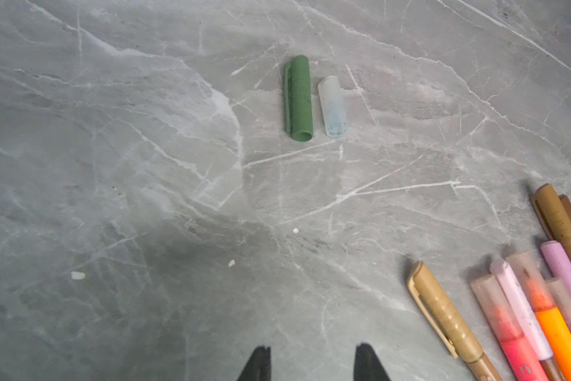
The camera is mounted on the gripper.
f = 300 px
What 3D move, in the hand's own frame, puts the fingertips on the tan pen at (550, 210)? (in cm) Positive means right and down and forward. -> 17.9, 2.6, 13.2
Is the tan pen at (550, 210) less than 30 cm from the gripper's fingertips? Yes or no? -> Yes
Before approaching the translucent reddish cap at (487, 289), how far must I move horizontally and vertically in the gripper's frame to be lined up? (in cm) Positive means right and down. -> 11.2, 5.1
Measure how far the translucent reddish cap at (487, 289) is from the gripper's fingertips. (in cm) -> 14.8
